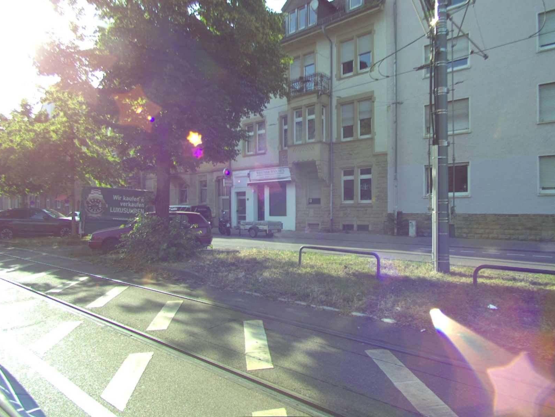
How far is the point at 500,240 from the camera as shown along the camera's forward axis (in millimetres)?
14797

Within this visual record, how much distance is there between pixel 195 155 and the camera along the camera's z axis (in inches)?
381

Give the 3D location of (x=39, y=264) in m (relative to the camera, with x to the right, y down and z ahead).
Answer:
(-7.06, 1.61, 10.32)

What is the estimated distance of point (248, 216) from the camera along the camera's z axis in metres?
24.5

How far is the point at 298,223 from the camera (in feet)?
71.2

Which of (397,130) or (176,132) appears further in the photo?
(397,130)

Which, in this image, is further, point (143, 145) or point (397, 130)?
point (397, 130)

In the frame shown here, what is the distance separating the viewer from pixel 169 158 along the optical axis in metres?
9.70

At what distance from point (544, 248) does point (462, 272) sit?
7360mm

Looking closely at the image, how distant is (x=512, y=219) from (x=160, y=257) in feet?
47.2

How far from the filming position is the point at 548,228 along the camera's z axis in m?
14.0

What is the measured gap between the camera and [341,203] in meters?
20.0

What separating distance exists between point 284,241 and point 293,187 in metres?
6.06

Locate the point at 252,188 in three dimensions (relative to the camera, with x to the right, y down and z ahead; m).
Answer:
(-1.77, -1.39, 24.18)

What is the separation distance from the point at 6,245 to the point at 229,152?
12341 millimetres

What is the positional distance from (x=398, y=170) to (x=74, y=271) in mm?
14905

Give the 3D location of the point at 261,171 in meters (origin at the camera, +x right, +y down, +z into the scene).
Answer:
(-1.06, -2.48, 23.58)

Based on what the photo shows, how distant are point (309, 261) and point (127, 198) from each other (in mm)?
8672

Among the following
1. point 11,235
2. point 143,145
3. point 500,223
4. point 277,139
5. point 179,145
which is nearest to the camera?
point 179,145

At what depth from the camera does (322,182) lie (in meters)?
20.7

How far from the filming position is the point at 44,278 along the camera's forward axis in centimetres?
785

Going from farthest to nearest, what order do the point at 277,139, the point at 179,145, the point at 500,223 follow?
the point at 277,139 > the point at 500,223 > the point at 179,145

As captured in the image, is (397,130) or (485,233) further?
(397,130)
